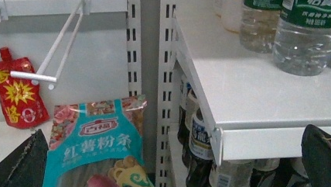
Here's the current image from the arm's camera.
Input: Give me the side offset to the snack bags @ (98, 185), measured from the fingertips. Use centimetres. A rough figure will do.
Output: 8 cm to the left
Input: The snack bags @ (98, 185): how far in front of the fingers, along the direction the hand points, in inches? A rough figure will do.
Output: 10 in
